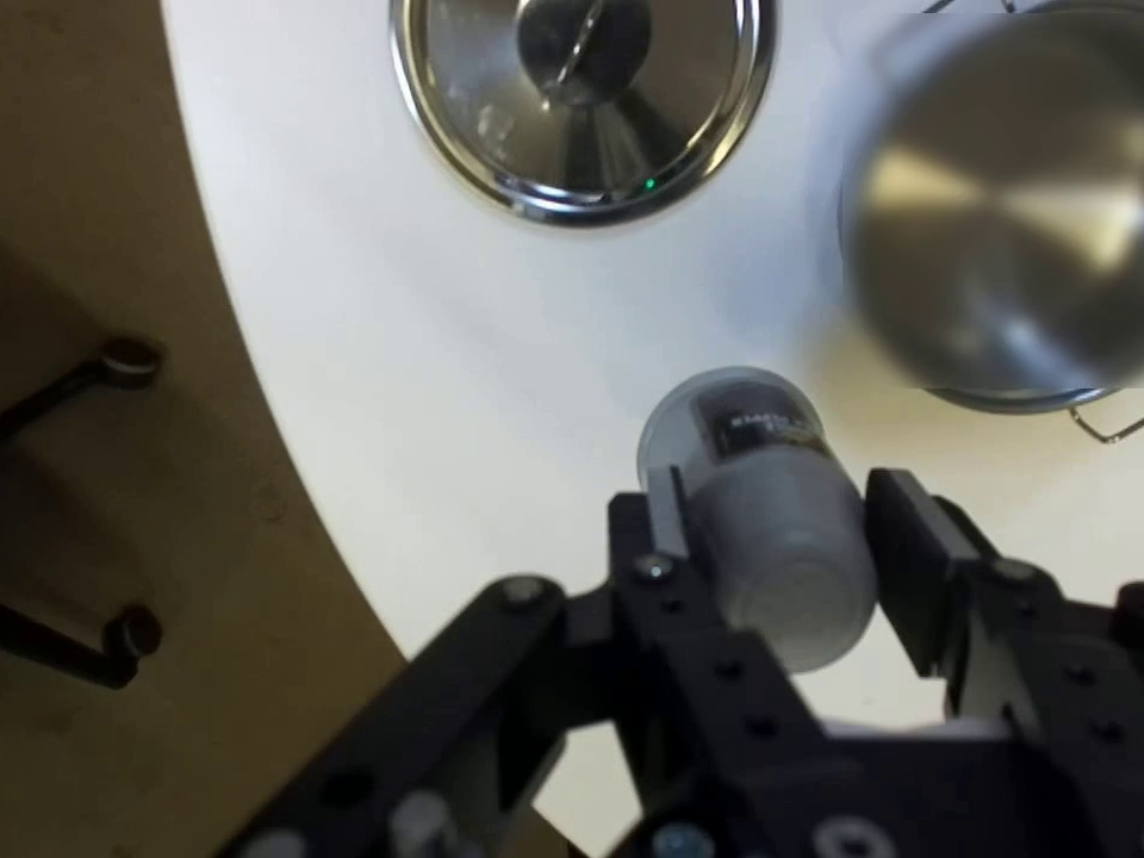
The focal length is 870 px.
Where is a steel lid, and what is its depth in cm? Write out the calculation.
Pixel: (583, 132)
Opposite edges: (410, 113), (753, 113)
Apparent span = 753 − 410 = 343 px
Real span ≈ 9.8 cm
Distance from the camera = focal length × real span ÷ apparent span = 870 × 9.8 ÷ 343 = 24.9 cm
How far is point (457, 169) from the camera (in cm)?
25.7
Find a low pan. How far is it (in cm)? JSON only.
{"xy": [1042, 203], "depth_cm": 23.9}
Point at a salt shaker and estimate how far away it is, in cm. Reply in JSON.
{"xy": [803, 560], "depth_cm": 15.4}
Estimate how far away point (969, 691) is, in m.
0.129
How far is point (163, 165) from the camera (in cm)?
108.3
